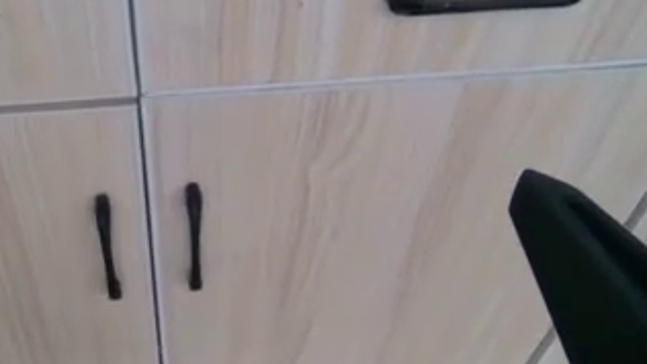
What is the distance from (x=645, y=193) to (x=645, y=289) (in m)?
0.715

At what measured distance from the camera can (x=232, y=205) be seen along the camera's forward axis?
592 millimetres

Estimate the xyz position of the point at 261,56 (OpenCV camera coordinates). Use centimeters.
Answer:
(-4.6, -8.9, 48.2)

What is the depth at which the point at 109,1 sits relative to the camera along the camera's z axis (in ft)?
1.362

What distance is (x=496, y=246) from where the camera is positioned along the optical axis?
76.7 centimetres

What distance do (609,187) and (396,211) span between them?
0.227 metres

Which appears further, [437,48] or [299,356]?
[299,356]

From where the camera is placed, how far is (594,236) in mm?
116

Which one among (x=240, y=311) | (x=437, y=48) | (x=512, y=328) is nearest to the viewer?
(x=437, y=48)

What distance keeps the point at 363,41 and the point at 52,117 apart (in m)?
0.232

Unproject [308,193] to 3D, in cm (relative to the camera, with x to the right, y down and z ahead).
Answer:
(-1.6, 1.0, 60.9)

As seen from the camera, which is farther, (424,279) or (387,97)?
(424,279)

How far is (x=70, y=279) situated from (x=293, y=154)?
0.249 m

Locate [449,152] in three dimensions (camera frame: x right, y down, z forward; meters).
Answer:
(0.108, -0.025, 0.624)

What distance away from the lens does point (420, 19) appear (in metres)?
0.504

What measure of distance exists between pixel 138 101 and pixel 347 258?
1.013 feet

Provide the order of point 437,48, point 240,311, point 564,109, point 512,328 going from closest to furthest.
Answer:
1. point 437,48
2. point 564,109
3. point 240,311
4. point 512,328

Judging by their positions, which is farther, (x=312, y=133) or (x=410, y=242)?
(x=410, y=242)

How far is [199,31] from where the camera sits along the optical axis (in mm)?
452

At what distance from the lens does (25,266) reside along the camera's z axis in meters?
0.583

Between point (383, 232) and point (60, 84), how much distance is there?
357mm

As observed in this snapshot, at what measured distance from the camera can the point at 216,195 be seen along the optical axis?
1.891 feet

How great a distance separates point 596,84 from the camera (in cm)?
61.5
